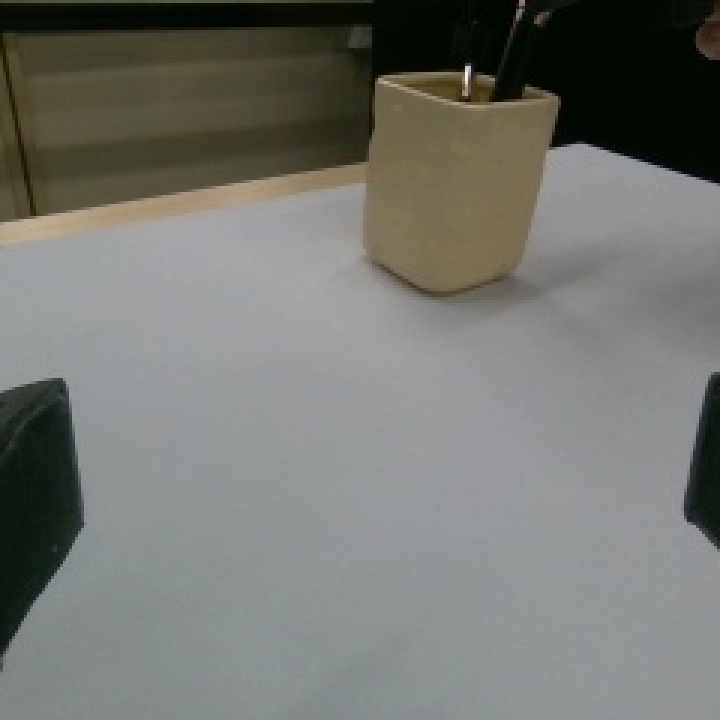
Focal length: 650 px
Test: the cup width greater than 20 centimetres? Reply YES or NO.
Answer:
NO
